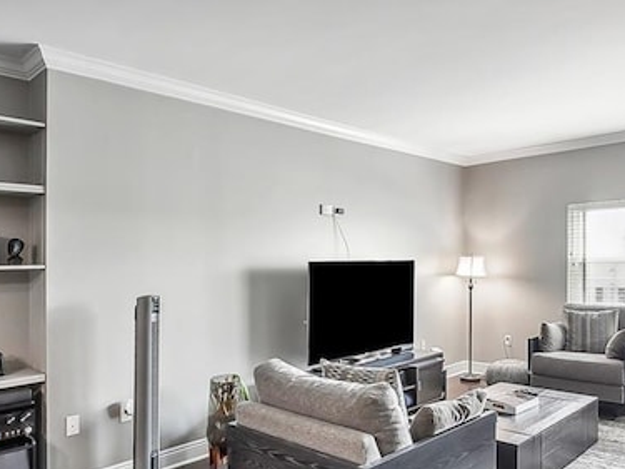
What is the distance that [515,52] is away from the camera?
3.27 metres

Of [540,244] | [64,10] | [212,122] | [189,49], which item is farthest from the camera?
[540,244]

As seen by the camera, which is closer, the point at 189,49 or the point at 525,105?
the point at 189,49

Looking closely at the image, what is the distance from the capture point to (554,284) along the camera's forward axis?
18.9 feet

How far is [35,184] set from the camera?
3.27 metres

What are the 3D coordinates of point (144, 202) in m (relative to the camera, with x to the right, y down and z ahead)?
(-1.11, -0.20, 3.59)

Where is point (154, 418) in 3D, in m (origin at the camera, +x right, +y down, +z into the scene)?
(-0.95, 1.10, 3.14)

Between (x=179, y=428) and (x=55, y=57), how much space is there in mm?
2462

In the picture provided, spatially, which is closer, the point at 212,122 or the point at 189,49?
the point at 189,49

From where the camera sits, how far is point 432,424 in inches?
86.1

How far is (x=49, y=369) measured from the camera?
10.1 ft

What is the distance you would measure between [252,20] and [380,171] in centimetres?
280

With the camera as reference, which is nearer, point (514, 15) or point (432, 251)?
point (514, 15)

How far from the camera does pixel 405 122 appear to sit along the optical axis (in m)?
4.87

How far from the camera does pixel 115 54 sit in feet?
10.7

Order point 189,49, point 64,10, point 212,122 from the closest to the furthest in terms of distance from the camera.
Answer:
1. point 64,10
2. point 189,49
3. point 212,122

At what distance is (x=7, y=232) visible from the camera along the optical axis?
10.9ft

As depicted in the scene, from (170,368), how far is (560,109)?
3.71 meters

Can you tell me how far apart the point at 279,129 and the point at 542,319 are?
364cm

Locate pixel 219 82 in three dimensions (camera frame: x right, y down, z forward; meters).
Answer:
(-0.64, -1.04, 3.79)

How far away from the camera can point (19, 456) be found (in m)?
2.78

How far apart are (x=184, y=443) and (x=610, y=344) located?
3656mm

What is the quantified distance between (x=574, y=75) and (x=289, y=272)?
8.41 ft
